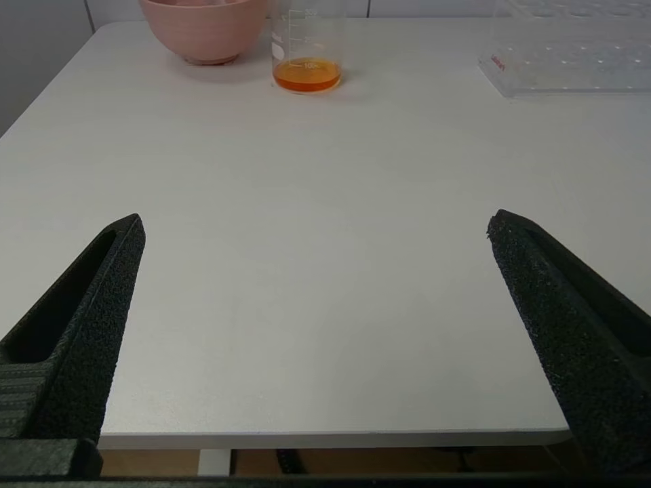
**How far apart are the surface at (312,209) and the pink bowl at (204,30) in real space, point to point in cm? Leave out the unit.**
25.8

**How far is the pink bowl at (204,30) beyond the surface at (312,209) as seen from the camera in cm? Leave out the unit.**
11.8

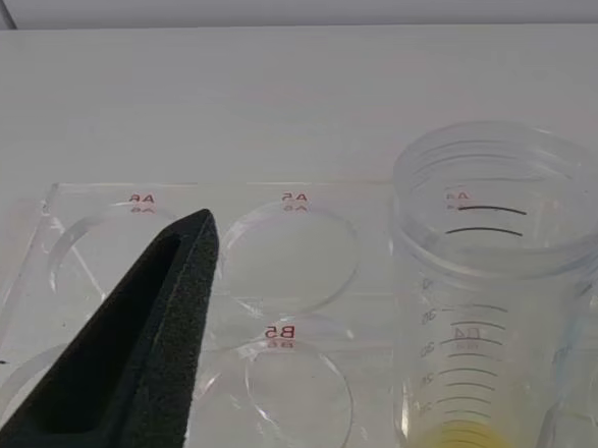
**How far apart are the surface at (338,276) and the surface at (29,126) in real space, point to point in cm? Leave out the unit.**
15.5

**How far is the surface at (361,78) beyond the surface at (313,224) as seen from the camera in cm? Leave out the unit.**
4.9

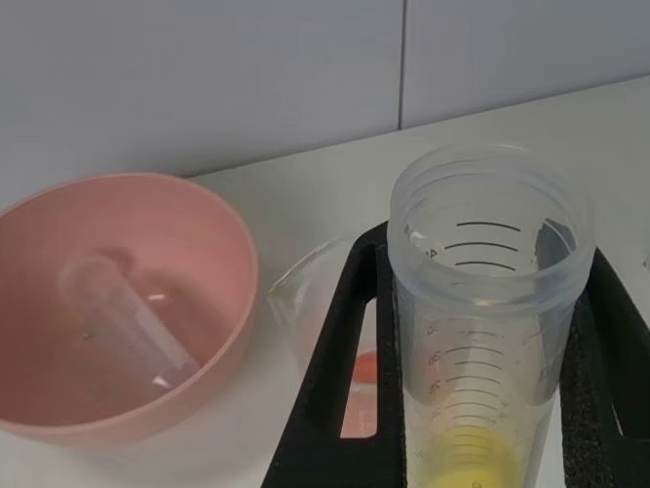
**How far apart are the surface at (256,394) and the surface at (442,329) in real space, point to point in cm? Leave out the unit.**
27.7

